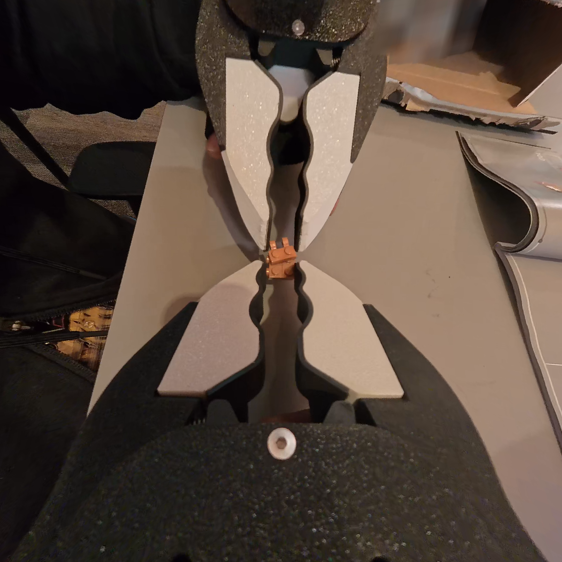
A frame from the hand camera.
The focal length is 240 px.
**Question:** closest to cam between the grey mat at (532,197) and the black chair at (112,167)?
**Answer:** The grey mat

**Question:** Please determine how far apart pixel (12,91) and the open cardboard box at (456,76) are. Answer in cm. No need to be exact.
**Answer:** 50 cm

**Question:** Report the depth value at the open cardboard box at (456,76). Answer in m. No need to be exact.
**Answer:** 0.31 m

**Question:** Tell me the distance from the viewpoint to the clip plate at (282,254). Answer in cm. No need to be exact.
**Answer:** 14 cm

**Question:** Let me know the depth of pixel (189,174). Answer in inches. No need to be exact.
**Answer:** 8 in

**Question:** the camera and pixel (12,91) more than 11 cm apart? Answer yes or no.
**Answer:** Yes

